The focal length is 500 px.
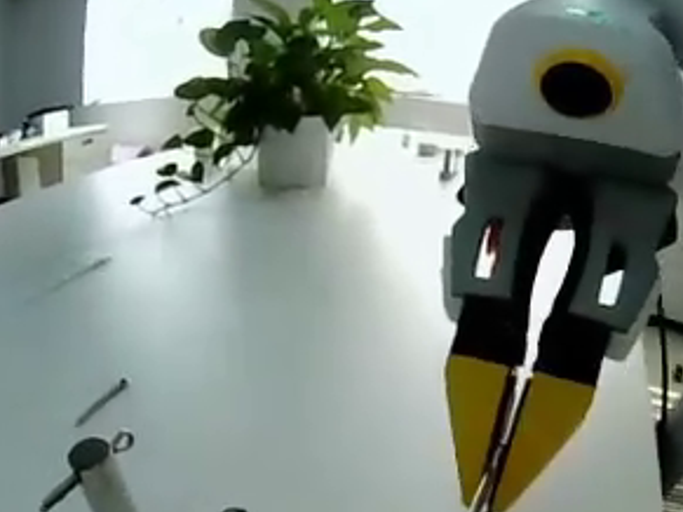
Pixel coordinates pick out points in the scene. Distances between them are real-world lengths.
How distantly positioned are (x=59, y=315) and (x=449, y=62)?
2.39 meters

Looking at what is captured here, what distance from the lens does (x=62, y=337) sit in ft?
1.24

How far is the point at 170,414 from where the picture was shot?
0.29 meters

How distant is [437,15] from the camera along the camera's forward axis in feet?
7.75

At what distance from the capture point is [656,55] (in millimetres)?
120

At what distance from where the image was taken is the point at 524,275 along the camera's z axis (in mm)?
166

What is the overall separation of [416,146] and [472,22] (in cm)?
134.1

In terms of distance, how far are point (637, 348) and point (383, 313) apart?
224 millimetres

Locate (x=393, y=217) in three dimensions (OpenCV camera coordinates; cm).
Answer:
(7.3, -5.6, 71.8)

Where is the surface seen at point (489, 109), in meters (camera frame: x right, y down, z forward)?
(0.048, -0.052, 0.162)

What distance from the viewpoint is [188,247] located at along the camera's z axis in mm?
580

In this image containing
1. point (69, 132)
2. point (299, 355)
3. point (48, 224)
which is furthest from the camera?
point (69, 132)

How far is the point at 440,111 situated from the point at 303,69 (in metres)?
1.79

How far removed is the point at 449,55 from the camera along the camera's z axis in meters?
2.40

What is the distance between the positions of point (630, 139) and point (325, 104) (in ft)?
2.22

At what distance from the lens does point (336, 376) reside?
1.075ft

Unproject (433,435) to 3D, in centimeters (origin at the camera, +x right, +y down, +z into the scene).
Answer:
(5.2, 10.3, 26.9)

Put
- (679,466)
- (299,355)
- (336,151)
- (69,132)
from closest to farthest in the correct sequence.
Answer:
(679,466), (299,355), (336,151), (69,132)

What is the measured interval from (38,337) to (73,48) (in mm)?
4407

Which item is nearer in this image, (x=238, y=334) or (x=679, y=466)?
(x=679, y=466)

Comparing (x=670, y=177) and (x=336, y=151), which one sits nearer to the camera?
(x=670, y=177)

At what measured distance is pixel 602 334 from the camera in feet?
0.46

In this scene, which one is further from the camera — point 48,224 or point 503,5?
point 503,5
